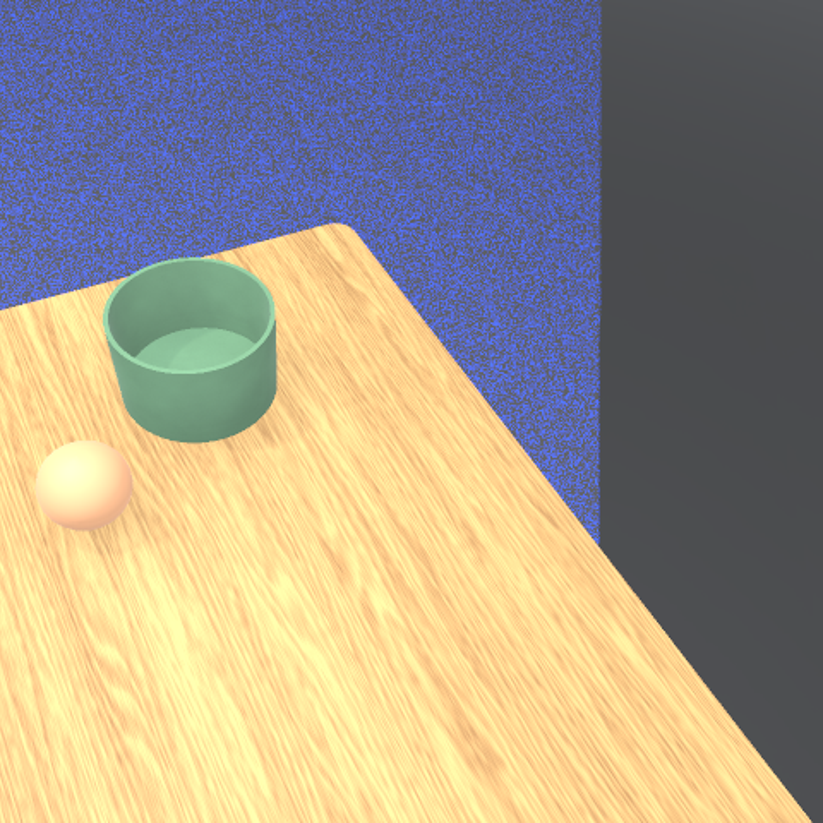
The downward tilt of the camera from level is 50°.
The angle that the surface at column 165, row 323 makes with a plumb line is 1°.
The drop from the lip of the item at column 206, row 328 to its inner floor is 6.7 cm.
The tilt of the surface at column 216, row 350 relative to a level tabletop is 0°.
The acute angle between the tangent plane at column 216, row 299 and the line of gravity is 0°.
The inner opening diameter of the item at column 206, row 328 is 10.7 cm.
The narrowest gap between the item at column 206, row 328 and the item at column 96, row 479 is 4.2 cm.
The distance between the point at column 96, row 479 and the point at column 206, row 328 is 18.7 cm.
